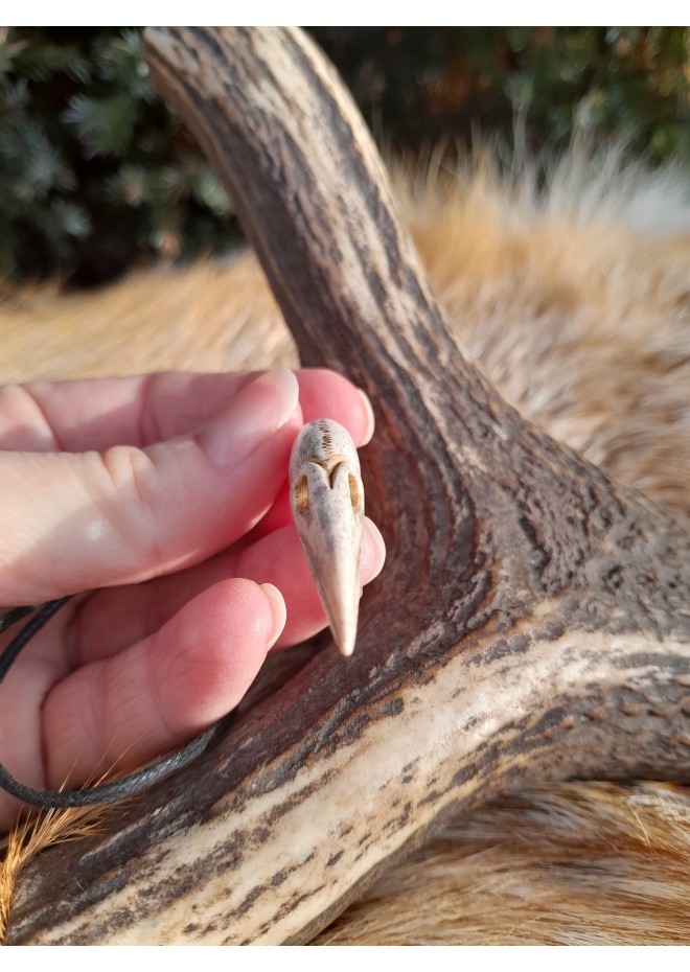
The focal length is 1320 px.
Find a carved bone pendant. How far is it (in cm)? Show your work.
Position in the image: (329, 521)
Opposite edges: (319, 420), (346, 654)
Span in pixels = sqrt((346 - 319)^2 + (654 - 420)^2) = 236 px
Physical span: about 3.3 cm
Distance from the camera = focal length * physical span / span in pixels = 1320 * 3.3 / 236 = 18.5 cm
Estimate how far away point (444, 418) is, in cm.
22.4
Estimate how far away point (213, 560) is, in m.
0.227
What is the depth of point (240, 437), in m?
0.210
